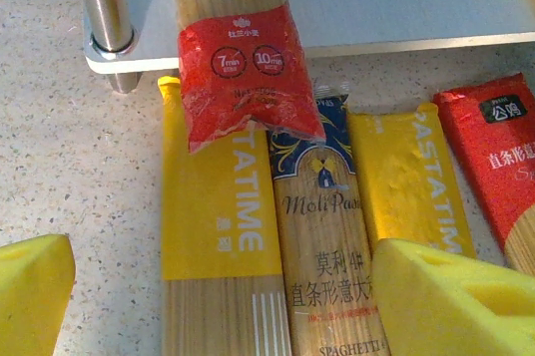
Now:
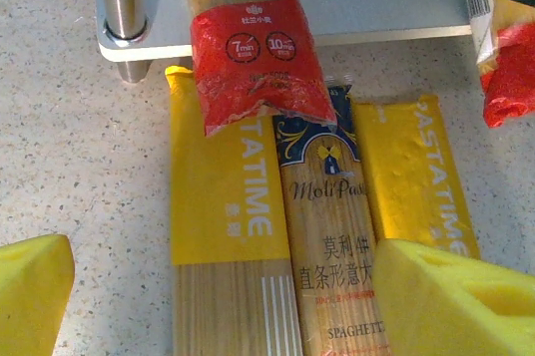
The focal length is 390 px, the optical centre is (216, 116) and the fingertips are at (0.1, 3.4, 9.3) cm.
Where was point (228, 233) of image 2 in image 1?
[218, 248]
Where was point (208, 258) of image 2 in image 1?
[198, 273]
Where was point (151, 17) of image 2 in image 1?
[138, 29]
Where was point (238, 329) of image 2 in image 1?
[228, 347]
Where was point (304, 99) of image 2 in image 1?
[292, 114]
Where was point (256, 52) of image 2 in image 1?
[241, 67]
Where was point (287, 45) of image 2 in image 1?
[275, 59]
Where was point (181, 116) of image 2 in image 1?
[173, 127]
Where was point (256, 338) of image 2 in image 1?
out of view
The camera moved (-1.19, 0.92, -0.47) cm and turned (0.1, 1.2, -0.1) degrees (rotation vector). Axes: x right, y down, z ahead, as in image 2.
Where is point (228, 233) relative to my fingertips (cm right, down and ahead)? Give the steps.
Same point in image 1: (218, 248)
Lens distortion: small
With the camera's turn undone = (218, 248) rotated by (-0.1, -1.2, 0.1) degrees = (210, 249)
Disparity in x = 210 - 228 = -18 px
Pixels from centre = 210 - 216 = -6 px
Depth = (focal length * move right - pixels from centre * move ahead) / disparity = (390 * (-1.19) - (-6) * (-0.47)) / (-18) = (-464.1 - 2.82) / (-18) = -466.92 / (-18) = 25.9 cm
Right of the camera = (x - centre x) * depth / focal length = (228 - 216) * 25.9 / 390 = 0.8 cm
Down from the camera = (y - centre y) * depth / focal length = (233 - 116) * 25.9 / 390 = 7.8 cm
From the fingertips = (right, down, depth) - fingertips = (0.8, 7.8, 25.9) - (0.1, 3.4, 9.3) = (0.7, 4.4, 16.6) cm
Between the fingers? no
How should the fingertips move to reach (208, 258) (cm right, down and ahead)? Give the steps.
Same point in image 1: (198, 273)
Lens distortion: small
With the camera's turn undone = (198, 273) rotated by (-0.1, -1.2, 0.1) degrees = (190, 274)
Disparity in x = 190 - 208 = -18 px
Pixels from centre = 190 - 216 = -26 px
Depth = (focal length * move right - pixels from centre * move ahead) / disparity = (390 * (-1.19) - (-26) * (-0.47)) / (-18) = (-464.1 - 12.22) / (-18) = -476.32 / (-18) = 26.5 cm
Right of the camera = (x - centre x) * depth / focal length = (208 - 216) * 26.5 / 390 = -0.5 cm
Down from the camera = (y - centre y) * depth / focal length = (258 - 116) * 26.5 / 390 = 9.6 cm
From the fingertips = (right, down, depth) - fingertips = (-0.5, 9.6, 26.5) - (0.1, 3.4, 9.3) = (-0.6, 6.2, 17.2) cm
Between the fingers? no
